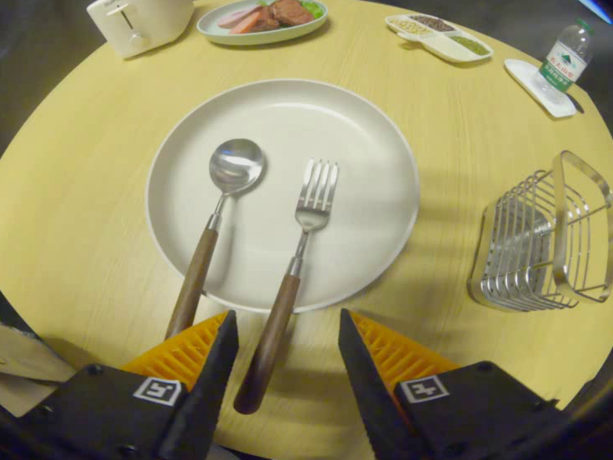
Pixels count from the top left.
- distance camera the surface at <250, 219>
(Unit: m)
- 0.203 meters.
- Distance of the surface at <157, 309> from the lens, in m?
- It's about 0.186 meters away.
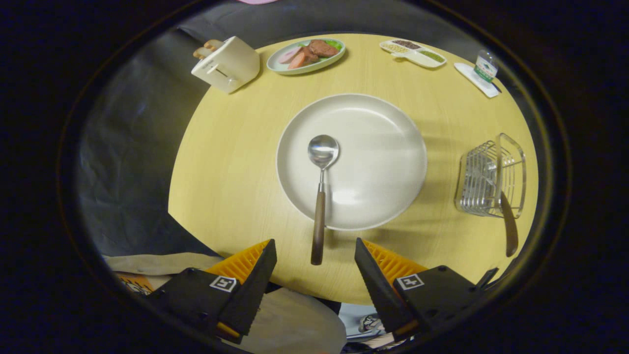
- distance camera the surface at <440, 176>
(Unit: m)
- 0.187 meters.
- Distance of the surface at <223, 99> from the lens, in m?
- It's about 0.368 meters away.
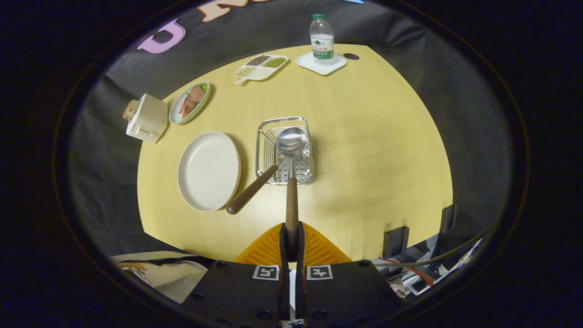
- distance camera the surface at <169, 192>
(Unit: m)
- 0.359 meters.
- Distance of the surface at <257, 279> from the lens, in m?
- It's about 0.052 meters away.
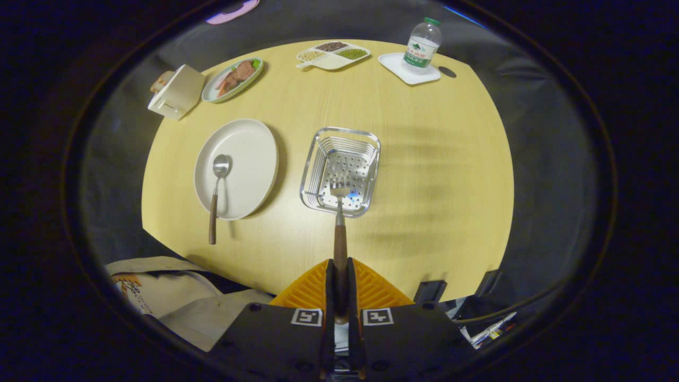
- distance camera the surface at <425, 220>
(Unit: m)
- 0.268 meters.
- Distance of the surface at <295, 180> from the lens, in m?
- It's about 0.286 meters away.
